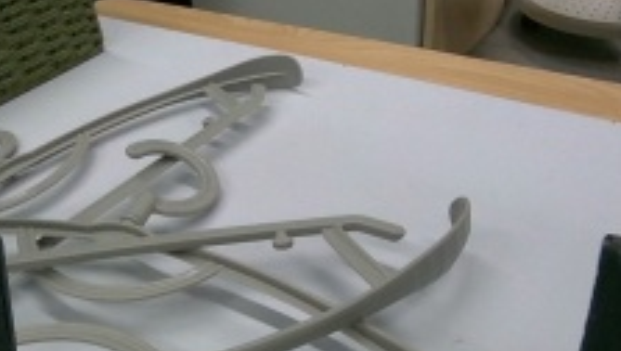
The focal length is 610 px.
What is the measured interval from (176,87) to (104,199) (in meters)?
0.17

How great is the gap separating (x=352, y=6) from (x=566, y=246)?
139.3 centimetres

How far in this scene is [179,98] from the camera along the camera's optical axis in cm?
45.5

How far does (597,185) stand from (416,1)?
1266 mm

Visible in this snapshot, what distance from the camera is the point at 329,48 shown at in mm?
563

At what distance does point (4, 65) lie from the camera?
0.48 metres

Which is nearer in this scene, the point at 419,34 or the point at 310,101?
the point at 310,101

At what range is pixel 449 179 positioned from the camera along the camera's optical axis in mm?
371

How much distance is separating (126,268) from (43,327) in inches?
2.10

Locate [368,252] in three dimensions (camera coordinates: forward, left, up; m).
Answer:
(0.323, -0.030, -0.041)

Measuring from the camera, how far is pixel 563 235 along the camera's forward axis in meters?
0.33

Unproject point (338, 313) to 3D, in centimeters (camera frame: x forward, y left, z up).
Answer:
(26.8, -1.2, -6.1)

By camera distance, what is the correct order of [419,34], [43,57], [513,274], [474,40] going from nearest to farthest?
1. [513,274]
2. [43,57]
3. [419,34]
4. [474,40]

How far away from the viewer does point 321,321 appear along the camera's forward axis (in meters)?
0.26

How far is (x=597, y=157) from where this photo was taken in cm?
38.3

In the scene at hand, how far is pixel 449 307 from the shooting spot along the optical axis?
0.951 feet
